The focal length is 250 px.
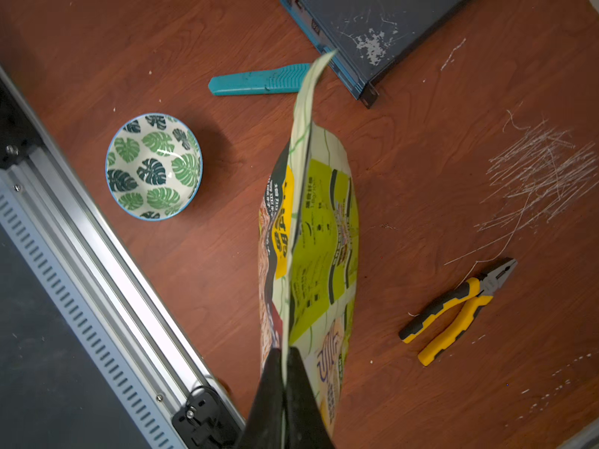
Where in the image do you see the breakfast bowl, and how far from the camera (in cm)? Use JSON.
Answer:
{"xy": [154, 167], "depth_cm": 34.3}

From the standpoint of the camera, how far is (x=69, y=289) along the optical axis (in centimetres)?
35.4

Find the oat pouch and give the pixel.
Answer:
(313, 233)

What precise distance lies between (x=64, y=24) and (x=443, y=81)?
0.552 m

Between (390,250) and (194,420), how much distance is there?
0.356 metres

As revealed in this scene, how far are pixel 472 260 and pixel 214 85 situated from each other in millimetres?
430

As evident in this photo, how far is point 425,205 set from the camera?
36.5 centimetres

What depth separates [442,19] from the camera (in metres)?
0.328

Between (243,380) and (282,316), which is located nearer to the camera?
(282,316)

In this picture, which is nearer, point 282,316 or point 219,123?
point 282,316

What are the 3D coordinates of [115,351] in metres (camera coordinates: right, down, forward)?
(-0.270, 0.173, 0.356)

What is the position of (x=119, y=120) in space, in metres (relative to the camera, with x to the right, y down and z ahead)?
(-0.263, -0.142, 0.351)

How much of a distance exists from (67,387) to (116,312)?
0.419ft

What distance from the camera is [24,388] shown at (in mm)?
353

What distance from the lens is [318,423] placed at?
2.47 inches

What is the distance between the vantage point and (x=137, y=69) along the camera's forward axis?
35.1 centimetres

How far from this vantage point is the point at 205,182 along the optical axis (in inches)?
14.03

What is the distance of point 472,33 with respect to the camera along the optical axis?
1.191 feet
